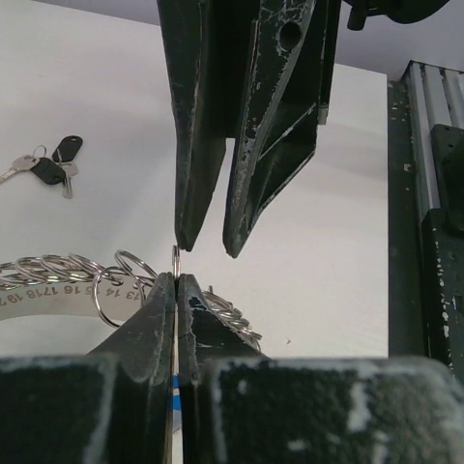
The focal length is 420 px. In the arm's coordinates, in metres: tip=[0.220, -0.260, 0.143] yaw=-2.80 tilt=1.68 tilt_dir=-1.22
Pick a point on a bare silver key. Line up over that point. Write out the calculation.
Bare silver key: pixel (24, 163)
Where the gripper would land: (165, 429)
Gap right in the picture ≈ -0.143 m
Gap up in the picture ≈ 0.244 m
Picture right, in the arm's axes = (cos(yaw), sin(yaw)) = (cos(-2.80), sin(-2.80)) = (-0.942, -0.335)
Picture up, in the arm's axes = (-sin(yaw), cos(yaw)) = (0.335, -0.942)
Move = gap right * picture right + gap up * picture up = -0.143 * (-0.942, -0.335) + 0.244 * (0.335, -0.942) = (0.216, -0.182) m
New position = tip + move = (0.220, -0.260) + (0.216, -0.182) = (0.436, -0.442) m
Distance to move = sqrt(0.216^2 + (-0.182)^2) = 0.282 m
Lined up already (within 0.02 m)? 0.282 >= 0.02, so no
